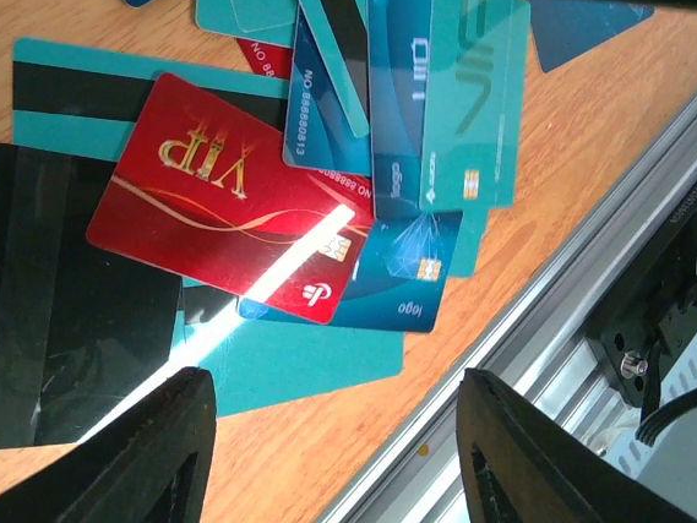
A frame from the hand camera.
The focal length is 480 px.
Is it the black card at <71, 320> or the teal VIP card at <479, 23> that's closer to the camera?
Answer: the black card
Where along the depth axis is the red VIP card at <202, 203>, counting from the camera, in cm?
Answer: 14.7 centimetres
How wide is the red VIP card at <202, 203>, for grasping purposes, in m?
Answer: 0.054 metres
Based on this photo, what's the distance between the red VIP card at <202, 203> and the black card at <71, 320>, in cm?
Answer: 5.0 centimetres
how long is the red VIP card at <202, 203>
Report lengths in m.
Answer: 0.085 metres
